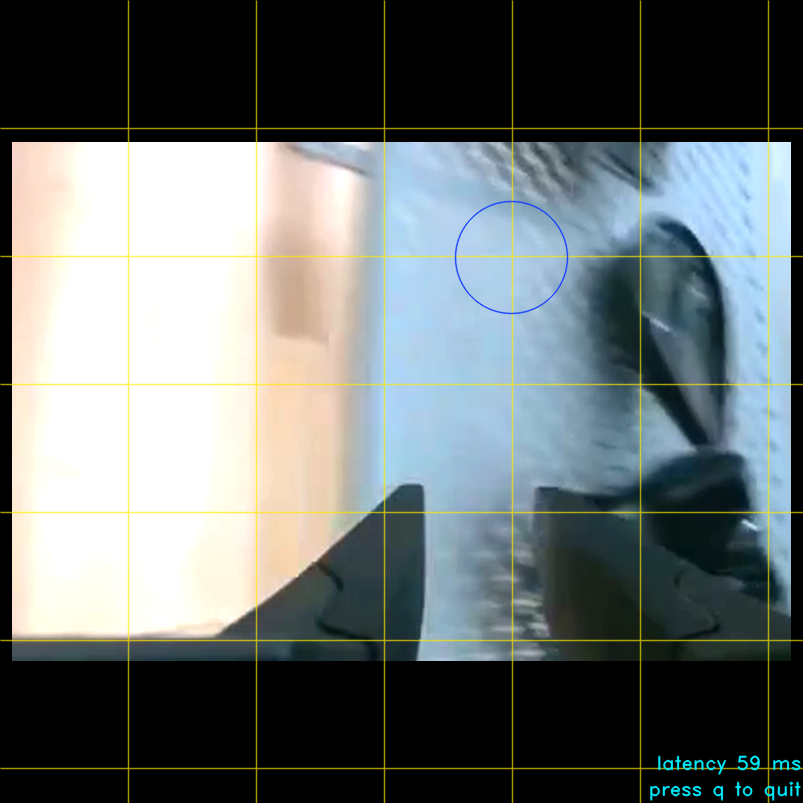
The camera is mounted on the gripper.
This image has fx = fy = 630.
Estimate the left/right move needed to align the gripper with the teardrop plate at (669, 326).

8.4 cm to the right

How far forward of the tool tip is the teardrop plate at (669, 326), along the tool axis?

13.5 cm

